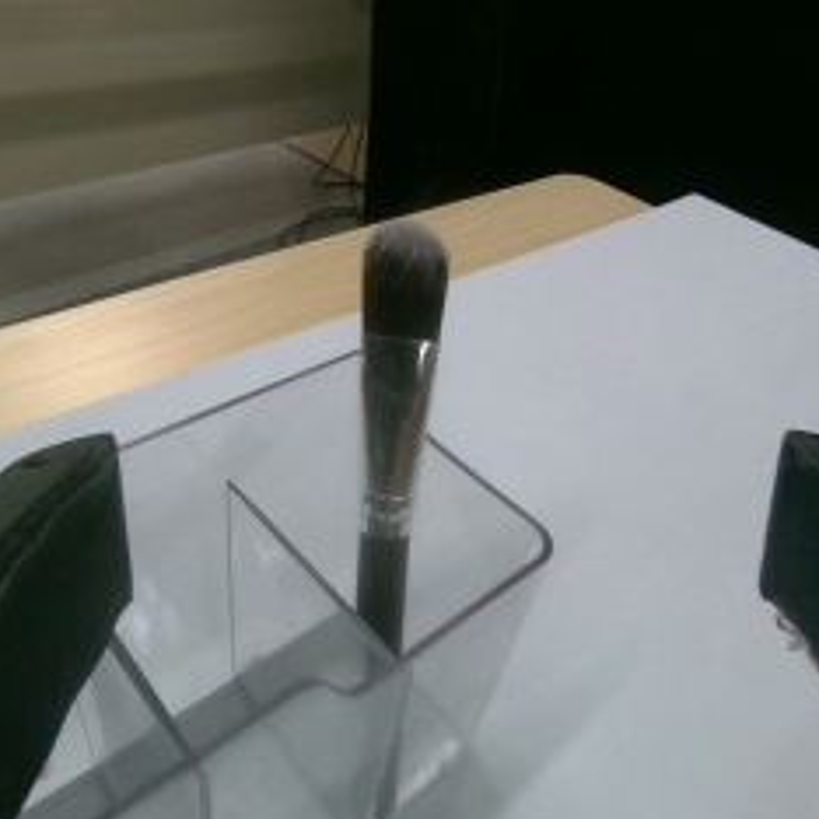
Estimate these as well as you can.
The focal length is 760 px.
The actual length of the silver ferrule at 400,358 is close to 4.3 centimetres.
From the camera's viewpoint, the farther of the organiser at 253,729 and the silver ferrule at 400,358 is the silver ferrule.
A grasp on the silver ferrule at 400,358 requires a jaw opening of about 1.2 centimetres.
